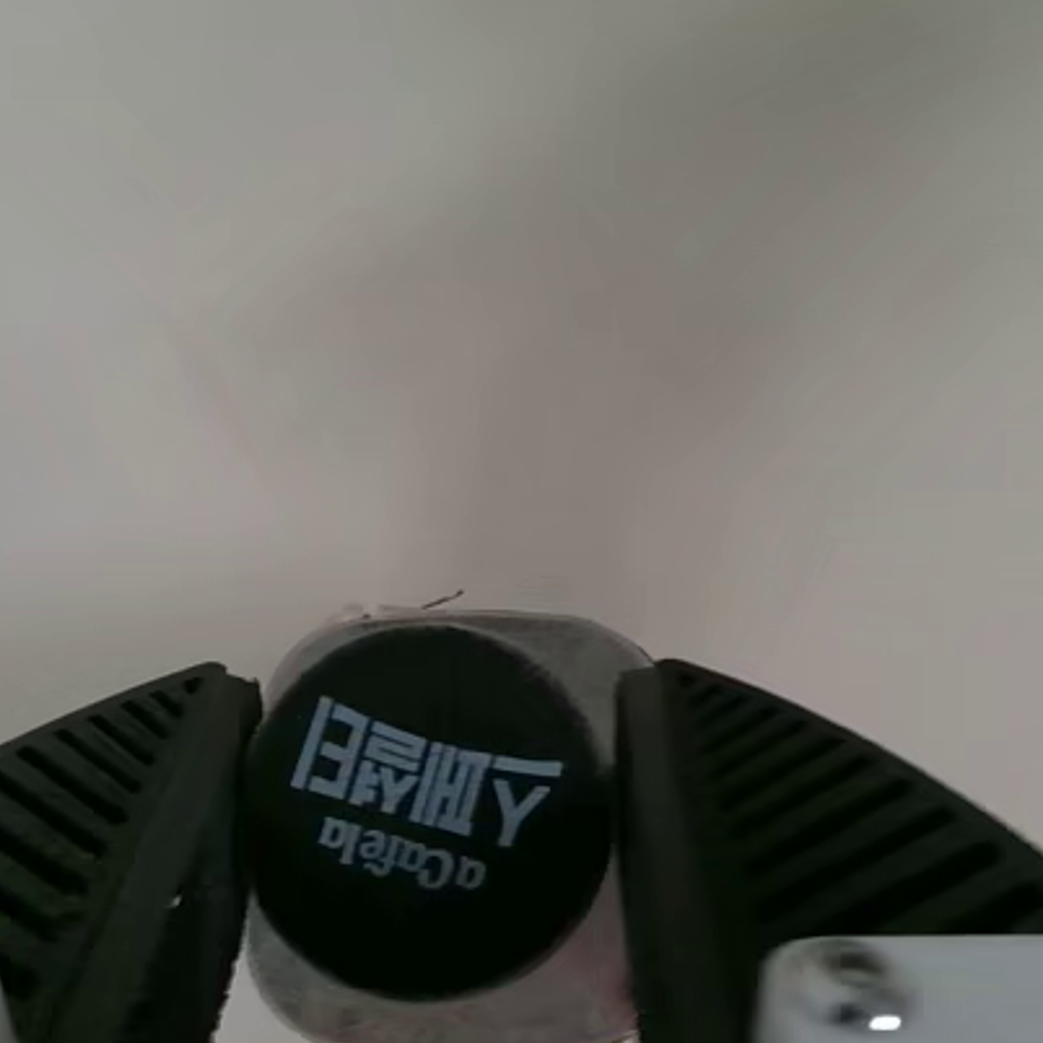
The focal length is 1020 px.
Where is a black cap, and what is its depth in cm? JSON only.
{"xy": [424, 795], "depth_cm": 10.9}
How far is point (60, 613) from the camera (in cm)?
27.4
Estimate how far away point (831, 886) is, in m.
0.084
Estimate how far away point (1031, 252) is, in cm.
30.5
